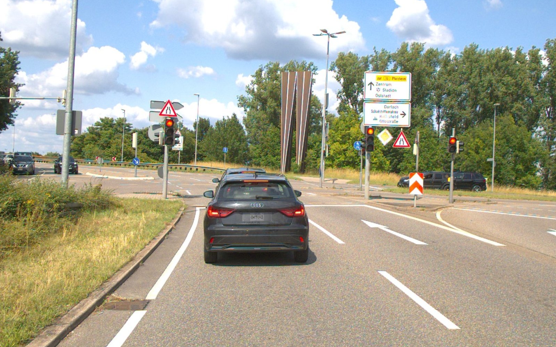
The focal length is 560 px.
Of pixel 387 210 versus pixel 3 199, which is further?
pixel 387 210

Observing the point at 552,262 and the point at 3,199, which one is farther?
the point at 552,262

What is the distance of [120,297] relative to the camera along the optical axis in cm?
652

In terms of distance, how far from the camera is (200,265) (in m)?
8.85

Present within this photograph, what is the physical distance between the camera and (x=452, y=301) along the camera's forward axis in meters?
6.52

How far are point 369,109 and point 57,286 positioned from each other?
22.0 metres

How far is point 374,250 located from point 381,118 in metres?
16.9

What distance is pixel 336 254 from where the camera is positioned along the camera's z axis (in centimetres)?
996

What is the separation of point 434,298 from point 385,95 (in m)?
20.8

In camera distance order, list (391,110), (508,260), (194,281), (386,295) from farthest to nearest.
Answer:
1. (391,110)
2. (508,260)
3. (194,281)
4. (386,295)

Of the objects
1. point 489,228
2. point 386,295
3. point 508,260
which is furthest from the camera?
point 489,228

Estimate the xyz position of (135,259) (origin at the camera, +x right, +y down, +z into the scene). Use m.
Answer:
(-2.24, 1.30, 8.79)

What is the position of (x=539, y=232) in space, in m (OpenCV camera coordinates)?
(6.87, 1.48, 14.73)

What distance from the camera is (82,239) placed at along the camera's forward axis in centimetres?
1002

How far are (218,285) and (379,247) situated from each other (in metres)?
4.36

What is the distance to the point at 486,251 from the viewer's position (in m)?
10.9

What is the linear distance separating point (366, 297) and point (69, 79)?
9925 millimetres

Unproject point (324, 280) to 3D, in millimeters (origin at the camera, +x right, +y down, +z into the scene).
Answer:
(638, 1402, 7712)

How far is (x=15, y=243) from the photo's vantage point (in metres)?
8.02

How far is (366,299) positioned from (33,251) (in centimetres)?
484

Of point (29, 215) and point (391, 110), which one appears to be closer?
point (29, 215)

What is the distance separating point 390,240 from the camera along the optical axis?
12042mm

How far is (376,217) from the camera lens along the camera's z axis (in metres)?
17.2
